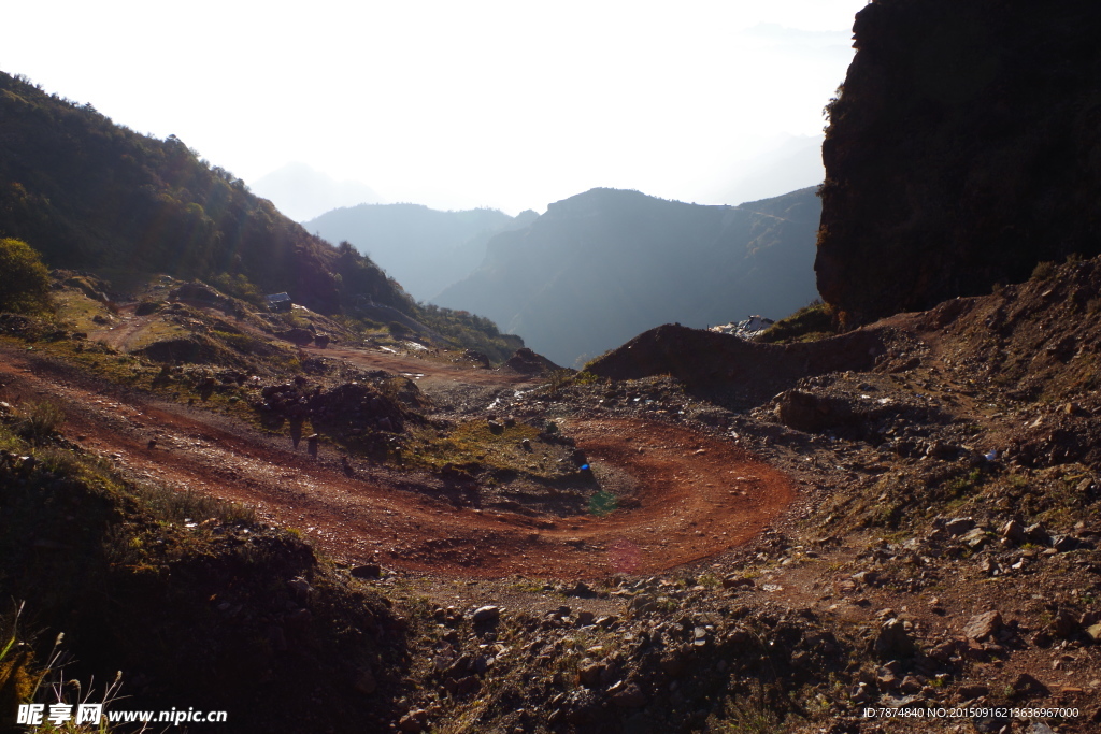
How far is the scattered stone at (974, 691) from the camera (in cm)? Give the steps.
Edges: (954, 692), (989, 692)
True size ≈ 22.2 cm
Size in the image = 989 - 954 = 35 px
Focal length ≈ 580 px
Depth = focal length * true size / size in the image = 580 * 22.2 / 35 = 367.9 cm
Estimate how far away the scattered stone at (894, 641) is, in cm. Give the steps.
Edges: (894, 618), (894, 658)
True size ≈ 29.2 cm
Size in the image = 658 - 618 = 40 px
Depth = focal length * true size / size in the image = 580 * 29.2 / 40 = 423.4 cm
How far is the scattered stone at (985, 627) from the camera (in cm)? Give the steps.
Edges: (965, 635), (1002, 616)
True size ≈ 29.9 cm
Size in the image = sqrt((1002 - 965)^2 + (635 - 616)^2) = 42 px
Depth = focal length * true size / size in the image = 580 * 29.9 / 42 = 412.9 cm
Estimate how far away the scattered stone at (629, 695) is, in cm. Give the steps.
Edges: (608, 700), (645, 700)
True size ≈ 27.5 cm
Size in the image = 645 - 608 = 37 px
Depth = focal length * true size / size in the image = 580 * 27.5 / 37 = 431.1 cm
